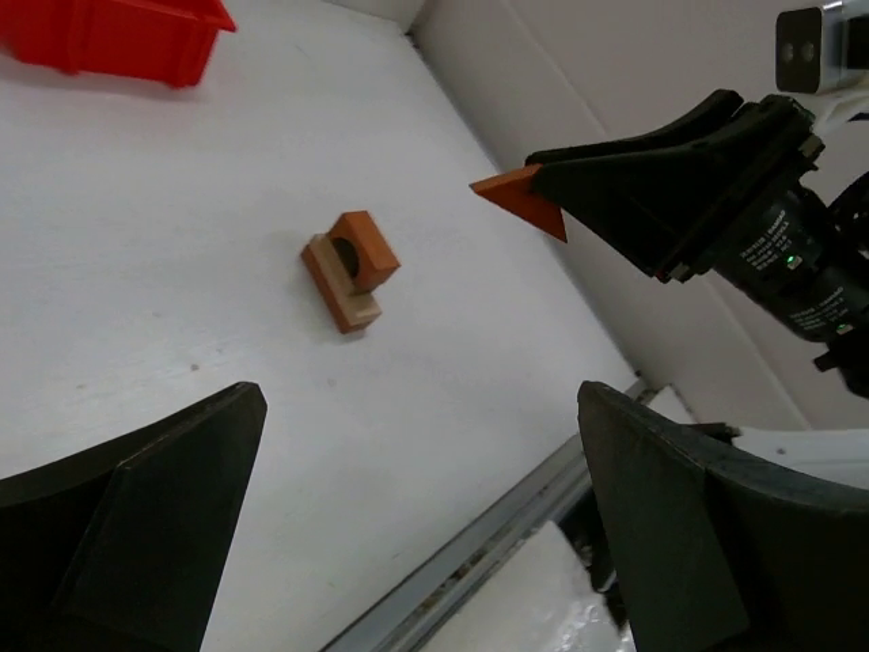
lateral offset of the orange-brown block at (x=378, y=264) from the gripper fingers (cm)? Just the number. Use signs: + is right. -4.2
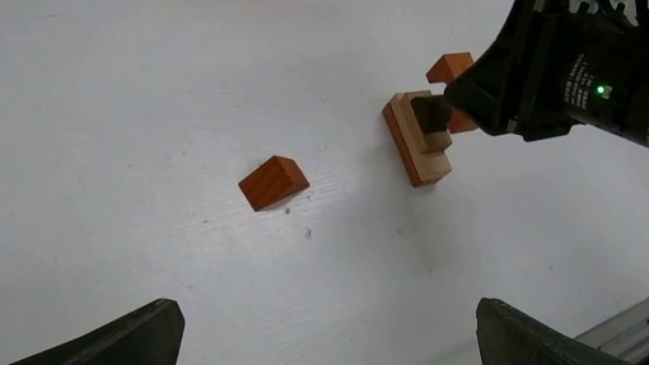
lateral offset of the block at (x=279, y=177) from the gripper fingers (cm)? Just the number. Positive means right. -4.8
